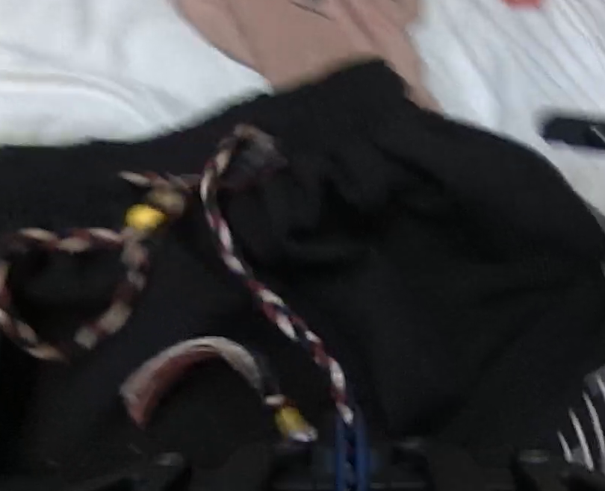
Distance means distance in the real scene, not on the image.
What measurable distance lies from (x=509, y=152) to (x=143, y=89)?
0.588ft

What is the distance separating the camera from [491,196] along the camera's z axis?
0.25 meters

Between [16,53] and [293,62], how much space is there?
14.7cm

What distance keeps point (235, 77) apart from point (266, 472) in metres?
0.23

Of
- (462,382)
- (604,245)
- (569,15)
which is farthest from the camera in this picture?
(569,15)

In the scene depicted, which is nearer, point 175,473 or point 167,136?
point 175,473

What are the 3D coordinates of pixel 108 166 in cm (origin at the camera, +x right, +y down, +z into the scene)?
(-7.5, -3.1, 20.5)

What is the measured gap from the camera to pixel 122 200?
199 mm

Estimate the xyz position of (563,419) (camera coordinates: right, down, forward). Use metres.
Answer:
(0.115, 0.076, 0.219)

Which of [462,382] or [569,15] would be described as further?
[569,15]

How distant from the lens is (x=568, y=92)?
41.3 cm

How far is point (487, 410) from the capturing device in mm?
220

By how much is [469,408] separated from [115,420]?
14.2 centimetres

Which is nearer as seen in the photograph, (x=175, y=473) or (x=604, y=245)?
(x=175, y=473)

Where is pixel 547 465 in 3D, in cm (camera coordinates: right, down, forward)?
(4.0, 3.6, 8.0)

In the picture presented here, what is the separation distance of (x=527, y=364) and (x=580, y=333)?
4.3 centimetres

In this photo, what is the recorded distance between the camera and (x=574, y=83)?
421mm

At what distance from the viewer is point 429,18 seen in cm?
36.1

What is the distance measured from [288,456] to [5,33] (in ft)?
0.79

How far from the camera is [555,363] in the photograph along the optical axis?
0.24 m

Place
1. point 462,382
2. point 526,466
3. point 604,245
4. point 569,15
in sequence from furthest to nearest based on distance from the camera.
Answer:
point 569,15
point 604,245
point 462,382
point 526,466

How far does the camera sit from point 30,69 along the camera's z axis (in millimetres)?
232

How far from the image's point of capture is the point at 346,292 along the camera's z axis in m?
0.22
